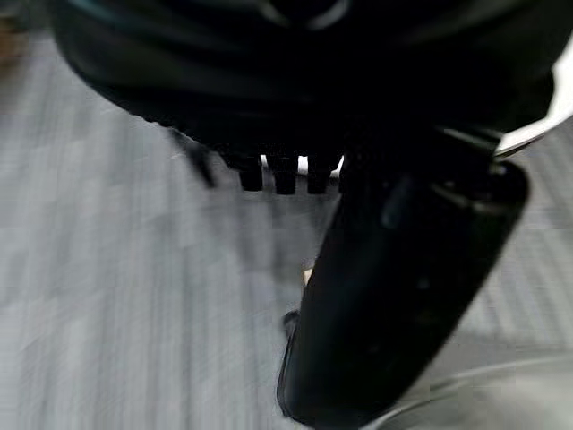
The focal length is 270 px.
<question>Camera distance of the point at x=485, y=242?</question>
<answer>about 2.3 inches</answer>
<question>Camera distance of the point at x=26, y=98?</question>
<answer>about 35.6 inches</answer>
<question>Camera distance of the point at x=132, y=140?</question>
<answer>about 32.0 inches</answer>
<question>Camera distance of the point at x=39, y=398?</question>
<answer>about 22.1 inches</answer>
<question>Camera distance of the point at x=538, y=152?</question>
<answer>about 31.7 inches</answer>
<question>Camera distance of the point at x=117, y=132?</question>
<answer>about 32.5 inches</answer>
